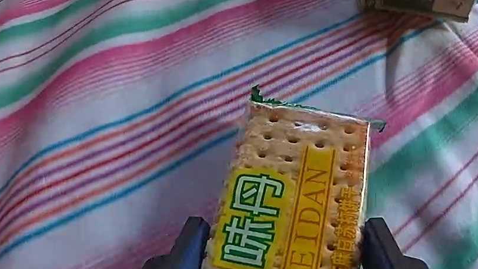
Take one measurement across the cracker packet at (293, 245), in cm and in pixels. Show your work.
Real size ≈ 4.7 cm
Edges: (212, 228), (359, 260)
Size in pixels = √((359 - 212)² + (260 - 228)²) = 150 px
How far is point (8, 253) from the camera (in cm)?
10.5
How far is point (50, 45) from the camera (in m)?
0.165
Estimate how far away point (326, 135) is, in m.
0.128
